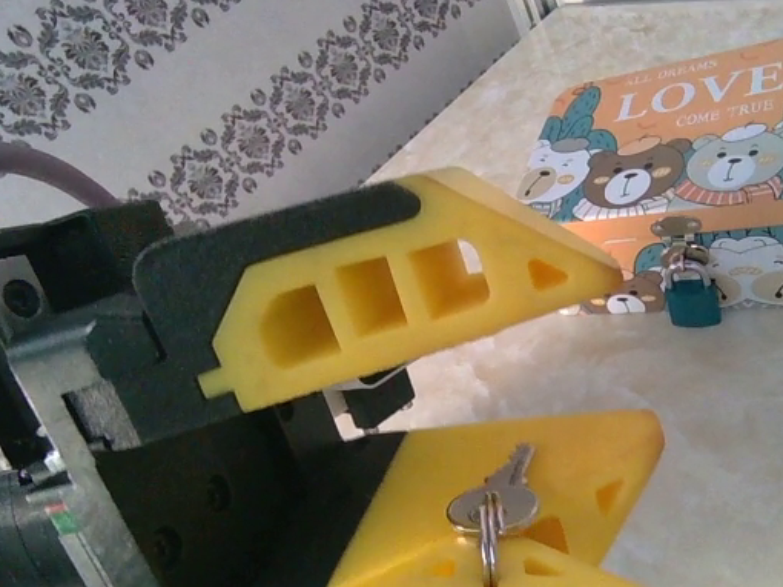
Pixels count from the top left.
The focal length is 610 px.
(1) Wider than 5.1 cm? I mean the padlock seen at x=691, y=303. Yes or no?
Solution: no
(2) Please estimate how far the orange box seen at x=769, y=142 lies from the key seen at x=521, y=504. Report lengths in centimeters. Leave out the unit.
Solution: 24.3
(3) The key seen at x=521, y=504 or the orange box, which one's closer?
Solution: key
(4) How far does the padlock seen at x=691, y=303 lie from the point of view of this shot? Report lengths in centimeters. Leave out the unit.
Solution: 30.2
